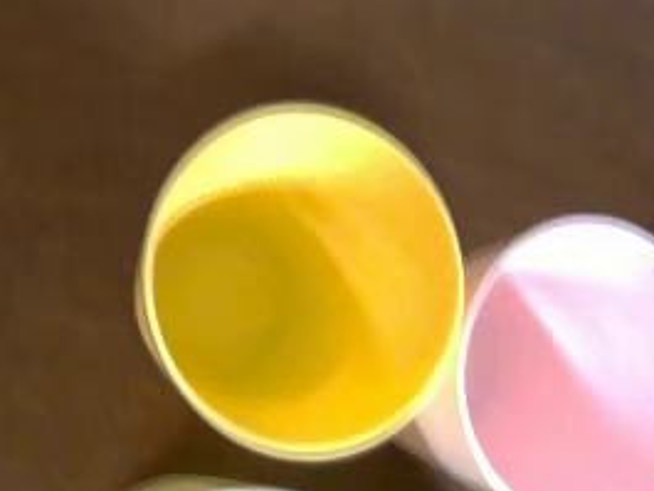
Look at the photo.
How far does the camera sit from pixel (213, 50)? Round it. Somewhere near 27 centimeters.
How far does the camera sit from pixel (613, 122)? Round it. Somewhere near 32 centimeters.
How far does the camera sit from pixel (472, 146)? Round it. Somewhere near 30 centimeters.
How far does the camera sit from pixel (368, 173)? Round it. Somewhere near 20 centimeters.
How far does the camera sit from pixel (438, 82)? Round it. Somewhere near 30 centimeters.
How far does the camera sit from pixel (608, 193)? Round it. Somewhere near 31 centimeters.
